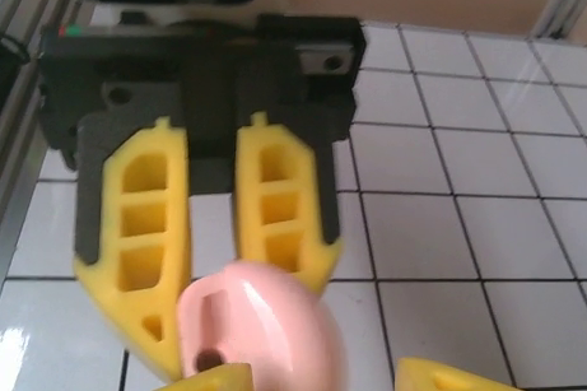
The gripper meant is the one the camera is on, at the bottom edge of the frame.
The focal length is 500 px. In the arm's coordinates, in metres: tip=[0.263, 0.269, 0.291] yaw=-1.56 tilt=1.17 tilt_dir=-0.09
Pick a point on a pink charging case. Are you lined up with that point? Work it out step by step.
Pink charging case: pixel (252, 315)
Spot straight below the gripper: (324, 388)
Offset right in the image ~ -0.014 m
Offset up in the image ~ 0.014 m
Image right, in the arm's axes = (cos(yaw), sin(yaw)) = (cos(-1.56), sin(-1.56)) = (0.011, -1.000)
Image up, in the arm's axes = (-sin(yaw), cos(yaw)) = (1.000, 0.011)
Move = offset right * image right + offset up * image up = -0.014 * (0.011, -1.000) + 0.014 * (1.000, 0.011) = (0.014, 0.014) m
Goal = tip + move = (0.263, 0.269) + (0.014, 0.014) = (0.277, 0.283) m
Distance to move = sqrt(0.014**2 + 0.014**2) = 0.01980 m
Lined up (within 0.02 m)? 0.01980 < 0.02, so yes
